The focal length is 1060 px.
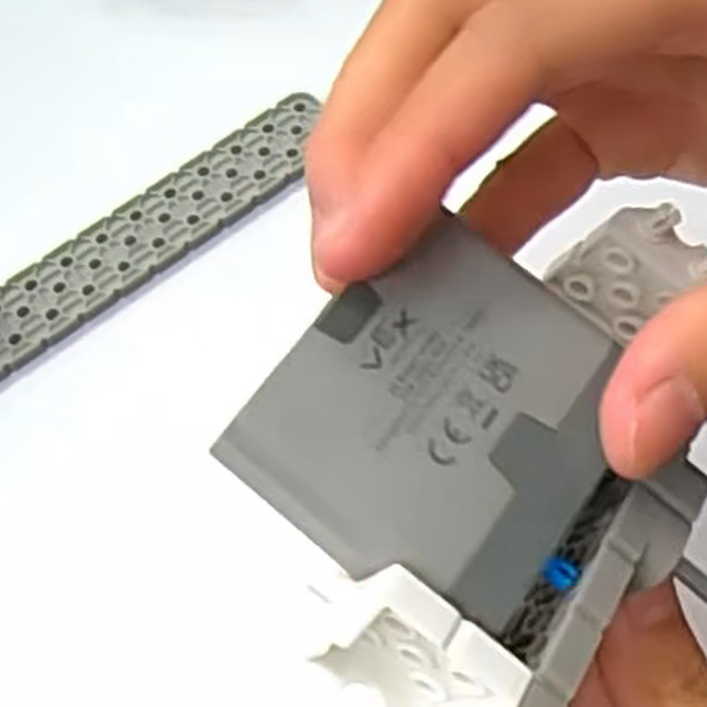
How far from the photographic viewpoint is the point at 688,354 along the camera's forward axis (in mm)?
163

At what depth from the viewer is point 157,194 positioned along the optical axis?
322 mm

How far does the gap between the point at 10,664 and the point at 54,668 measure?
0.01 m

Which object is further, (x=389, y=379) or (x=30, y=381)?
(x=30, y=381)

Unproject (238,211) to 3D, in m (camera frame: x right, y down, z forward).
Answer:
(-0.035, -0.043, 0.319)

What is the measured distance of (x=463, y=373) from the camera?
0.17m

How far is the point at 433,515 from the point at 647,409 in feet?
0.12

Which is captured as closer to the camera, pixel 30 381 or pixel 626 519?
pixel 626 519

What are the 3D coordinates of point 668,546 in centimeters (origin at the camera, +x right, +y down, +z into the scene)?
(5.0, 3.0, 17.4)

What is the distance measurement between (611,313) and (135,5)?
0.23 metres

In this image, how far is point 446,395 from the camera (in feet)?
0.55

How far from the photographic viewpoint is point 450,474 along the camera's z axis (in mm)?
163

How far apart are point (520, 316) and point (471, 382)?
15 mm

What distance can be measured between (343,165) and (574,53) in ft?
0.13

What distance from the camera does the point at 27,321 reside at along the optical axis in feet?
1.00

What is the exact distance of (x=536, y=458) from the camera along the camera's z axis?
168 millimetres

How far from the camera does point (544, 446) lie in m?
0.17

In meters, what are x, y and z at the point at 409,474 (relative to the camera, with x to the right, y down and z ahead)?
(0.008, 0.018, 0.161)

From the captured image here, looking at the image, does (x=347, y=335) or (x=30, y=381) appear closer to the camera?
(x=347, y=335)

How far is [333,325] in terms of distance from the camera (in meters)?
0.16

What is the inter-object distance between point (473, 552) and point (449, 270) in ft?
0.15
